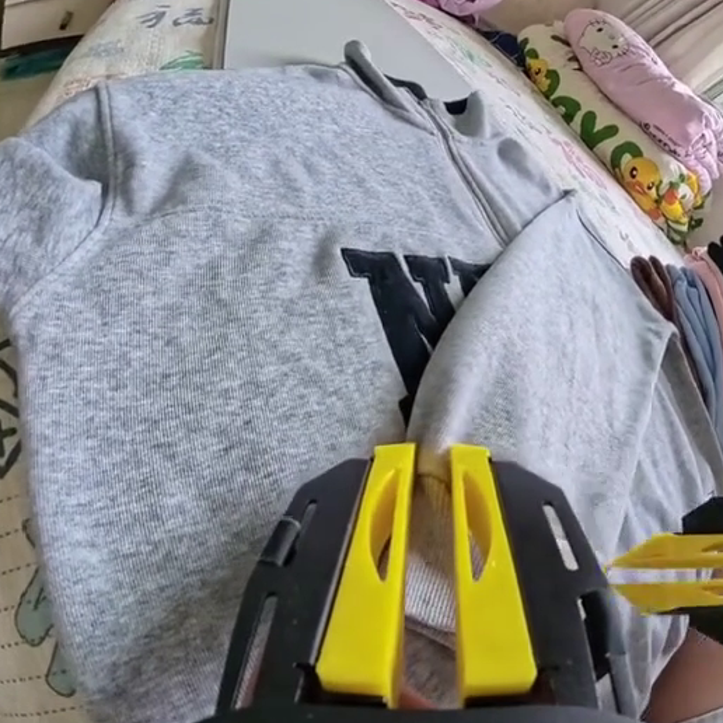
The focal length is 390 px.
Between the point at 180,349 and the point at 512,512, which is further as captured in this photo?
the point at 180,349

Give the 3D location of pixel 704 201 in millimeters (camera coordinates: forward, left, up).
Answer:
(1172, -1351, 756)

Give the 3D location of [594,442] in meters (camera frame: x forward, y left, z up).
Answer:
(0.268, -0.183, -0.059)

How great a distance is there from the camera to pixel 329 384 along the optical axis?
0.659 ft

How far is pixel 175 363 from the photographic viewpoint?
17.8 cm

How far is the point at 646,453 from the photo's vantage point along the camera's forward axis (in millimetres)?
308

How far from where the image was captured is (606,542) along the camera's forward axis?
217mm

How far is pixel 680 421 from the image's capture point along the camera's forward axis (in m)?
0.390

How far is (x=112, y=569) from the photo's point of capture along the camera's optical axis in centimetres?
12.4

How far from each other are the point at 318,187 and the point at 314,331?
0.129m

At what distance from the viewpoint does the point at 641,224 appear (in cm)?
90.6

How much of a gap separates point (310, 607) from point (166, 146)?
280mm

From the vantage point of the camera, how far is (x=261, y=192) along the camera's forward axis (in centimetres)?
25.2

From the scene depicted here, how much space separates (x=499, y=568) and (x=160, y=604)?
131mm

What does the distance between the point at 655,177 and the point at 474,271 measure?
123.4 cm

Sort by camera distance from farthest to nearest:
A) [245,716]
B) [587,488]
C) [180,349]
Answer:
[587,488] > [180,349] > [245,716]

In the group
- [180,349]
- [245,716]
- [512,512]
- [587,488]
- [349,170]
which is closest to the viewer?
[245,716]

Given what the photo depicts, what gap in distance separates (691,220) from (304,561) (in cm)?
203.3

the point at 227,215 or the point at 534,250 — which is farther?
the point at 534,250

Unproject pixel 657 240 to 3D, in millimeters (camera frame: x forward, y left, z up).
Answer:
(981, -889, 426)

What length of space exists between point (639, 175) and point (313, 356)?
138.5cm

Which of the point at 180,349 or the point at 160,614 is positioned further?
the point at 180,349

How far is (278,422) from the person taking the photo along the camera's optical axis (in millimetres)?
180
